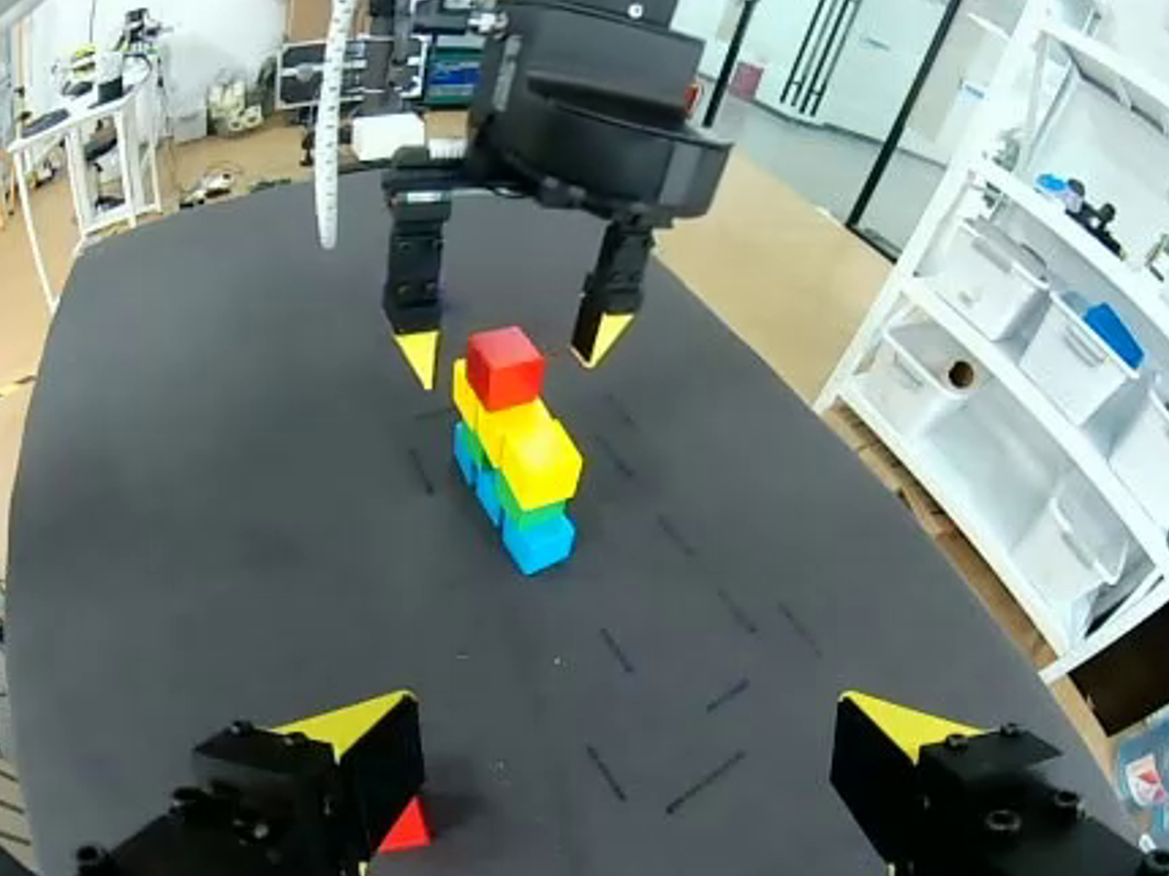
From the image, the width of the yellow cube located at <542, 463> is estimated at 4 cm.
